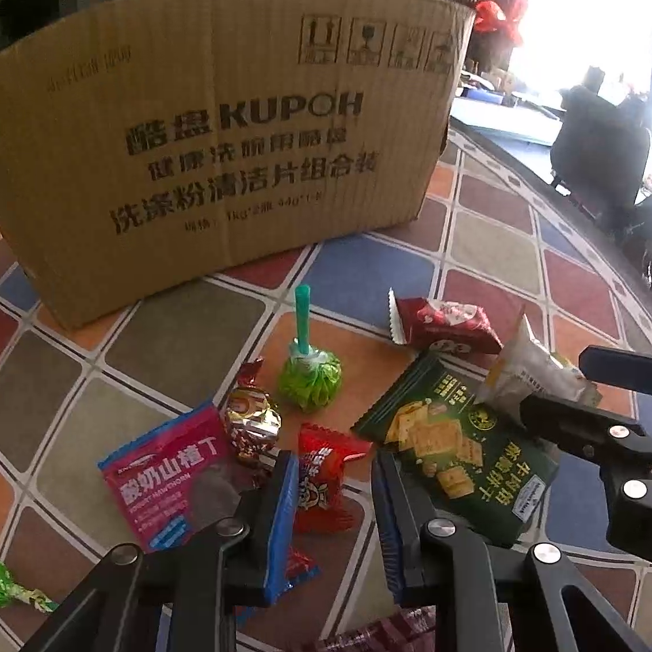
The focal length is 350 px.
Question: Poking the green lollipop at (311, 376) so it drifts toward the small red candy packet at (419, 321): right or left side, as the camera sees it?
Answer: left

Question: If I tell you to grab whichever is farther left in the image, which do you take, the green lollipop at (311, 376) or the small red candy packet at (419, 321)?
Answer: the green lollipop

